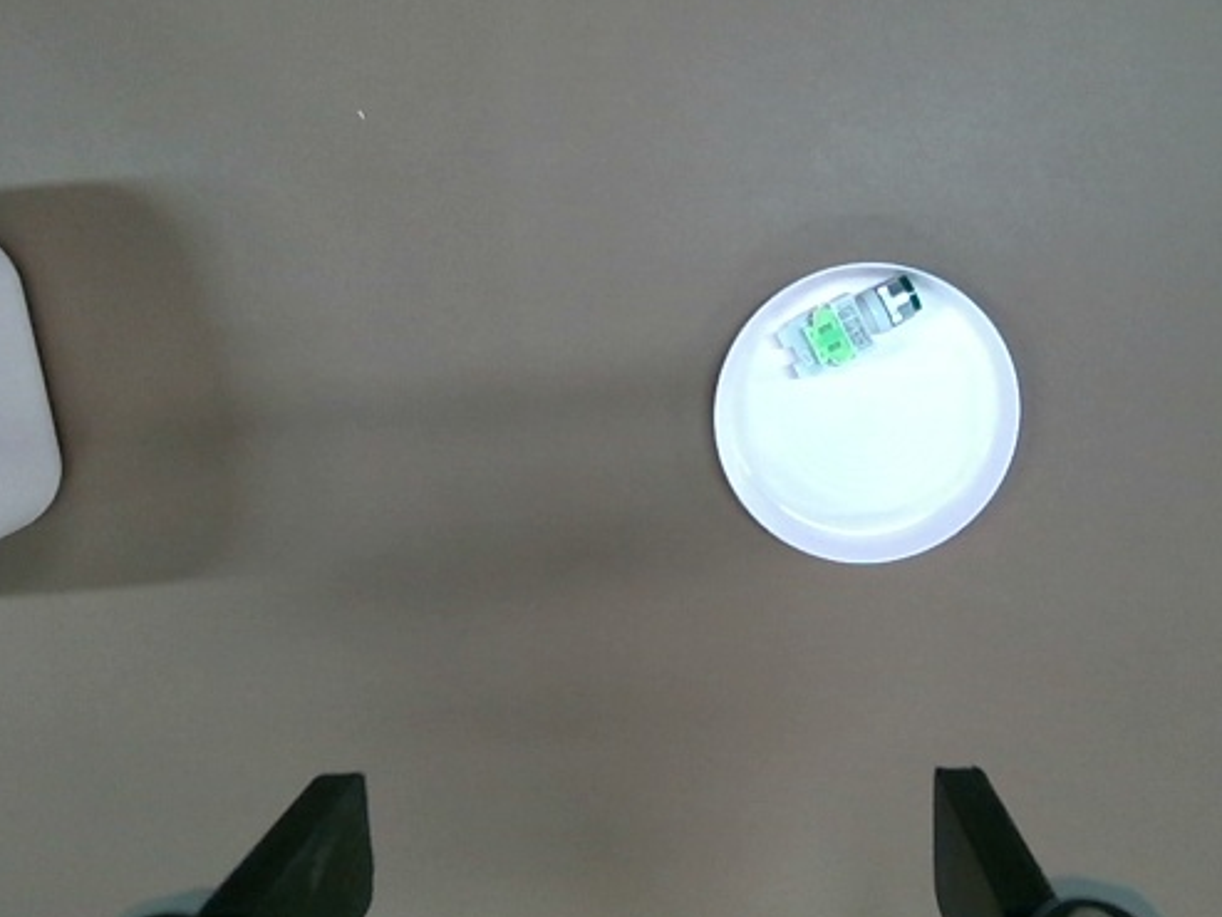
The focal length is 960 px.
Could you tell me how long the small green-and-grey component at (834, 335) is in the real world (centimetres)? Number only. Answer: 8.1
